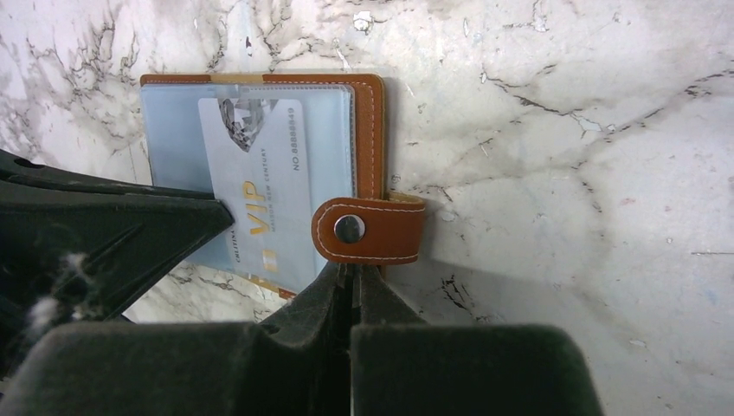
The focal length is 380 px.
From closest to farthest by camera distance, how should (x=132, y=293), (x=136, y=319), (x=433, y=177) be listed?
1. (x=433, y=177)
2. (x=132, y=293)
3. (x=136, y=319)

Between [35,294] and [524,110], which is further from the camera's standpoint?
[35,294]

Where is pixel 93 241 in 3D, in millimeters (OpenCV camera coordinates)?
(-114, 13, 153)

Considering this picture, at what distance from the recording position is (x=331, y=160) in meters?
0.142

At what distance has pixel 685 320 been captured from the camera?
0.099 meters

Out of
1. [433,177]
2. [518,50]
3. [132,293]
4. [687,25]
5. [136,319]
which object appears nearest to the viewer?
[687,25]

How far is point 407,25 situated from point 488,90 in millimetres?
35

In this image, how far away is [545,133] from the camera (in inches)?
4.22

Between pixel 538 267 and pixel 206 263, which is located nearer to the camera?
pixel 538 267

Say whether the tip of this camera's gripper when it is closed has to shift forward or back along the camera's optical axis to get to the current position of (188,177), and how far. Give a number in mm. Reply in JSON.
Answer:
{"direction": "forward", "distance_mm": 41}

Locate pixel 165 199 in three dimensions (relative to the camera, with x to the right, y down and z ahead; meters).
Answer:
(-0.090, -0.005, 0.166)

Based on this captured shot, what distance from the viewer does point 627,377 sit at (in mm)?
110

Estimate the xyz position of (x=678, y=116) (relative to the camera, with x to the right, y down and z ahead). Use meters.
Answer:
(0.075, -0.023, 0.090)

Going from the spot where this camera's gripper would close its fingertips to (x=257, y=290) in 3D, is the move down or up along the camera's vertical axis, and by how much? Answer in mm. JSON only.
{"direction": "down", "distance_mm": 24}

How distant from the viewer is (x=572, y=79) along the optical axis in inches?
3.97

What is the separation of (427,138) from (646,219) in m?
0.067

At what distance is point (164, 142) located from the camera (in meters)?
0.192

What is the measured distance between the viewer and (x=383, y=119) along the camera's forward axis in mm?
131

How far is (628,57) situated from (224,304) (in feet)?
0.726

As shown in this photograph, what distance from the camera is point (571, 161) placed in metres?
0.105

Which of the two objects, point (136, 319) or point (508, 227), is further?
point (136, 319)

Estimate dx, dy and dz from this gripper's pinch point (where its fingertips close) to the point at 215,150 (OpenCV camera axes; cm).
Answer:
(-6.5, -4.6, 2.4)

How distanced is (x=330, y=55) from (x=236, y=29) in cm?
5.5

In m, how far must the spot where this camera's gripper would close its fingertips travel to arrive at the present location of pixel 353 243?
0.030

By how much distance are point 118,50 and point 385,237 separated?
218 millimetres

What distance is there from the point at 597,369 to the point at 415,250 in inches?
2.60

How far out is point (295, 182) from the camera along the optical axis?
0.154 meters
